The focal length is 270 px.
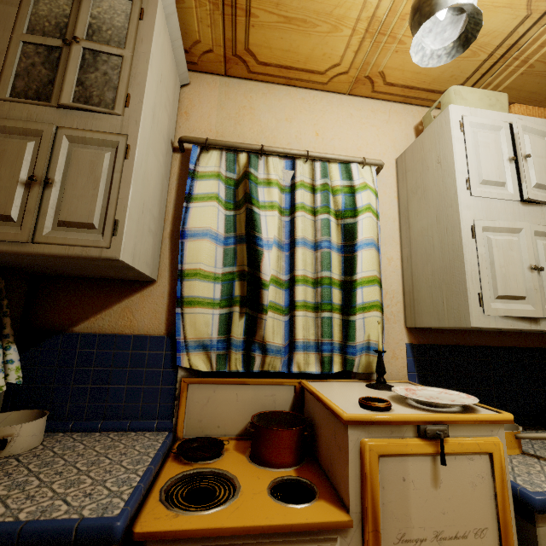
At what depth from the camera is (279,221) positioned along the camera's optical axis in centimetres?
160

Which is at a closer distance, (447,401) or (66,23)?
(447,401)

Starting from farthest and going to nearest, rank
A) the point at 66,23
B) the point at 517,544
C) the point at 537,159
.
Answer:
the point at 537,159 → the point at 66,23 → the point at 517,544

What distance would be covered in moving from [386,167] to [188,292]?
4.93ft

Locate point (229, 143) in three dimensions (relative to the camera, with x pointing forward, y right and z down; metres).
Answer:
(1.57, -0.25, -0.74)

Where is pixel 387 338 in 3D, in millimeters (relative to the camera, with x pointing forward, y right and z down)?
(1610, 677, 385)

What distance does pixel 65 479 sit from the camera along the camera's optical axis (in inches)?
34.9

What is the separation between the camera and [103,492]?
0.83 metres

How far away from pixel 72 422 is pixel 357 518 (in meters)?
1.28

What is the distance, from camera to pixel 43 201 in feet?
3.29

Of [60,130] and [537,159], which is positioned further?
[537,159]

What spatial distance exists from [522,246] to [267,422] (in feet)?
4.81

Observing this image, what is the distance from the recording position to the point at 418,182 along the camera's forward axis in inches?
63.1

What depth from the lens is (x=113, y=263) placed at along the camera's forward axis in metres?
1.05

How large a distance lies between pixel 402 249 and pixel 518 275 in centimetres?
59

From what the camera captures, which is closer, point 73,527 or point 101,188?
point 73,527

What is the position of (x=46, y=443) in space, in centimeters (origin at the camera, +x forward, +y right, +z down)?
(114, -95, 71)

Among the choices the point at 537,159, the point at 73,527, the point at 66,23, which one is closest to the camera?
the point at 73,527

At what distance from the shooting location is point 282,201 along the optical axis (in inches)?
65.1

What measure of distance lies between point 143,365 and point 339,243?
4.13 ft

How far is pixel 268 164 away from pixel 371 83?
92cm

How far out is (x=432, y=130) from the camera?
1.50m

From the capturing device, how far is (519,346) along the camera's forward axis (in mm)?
1720
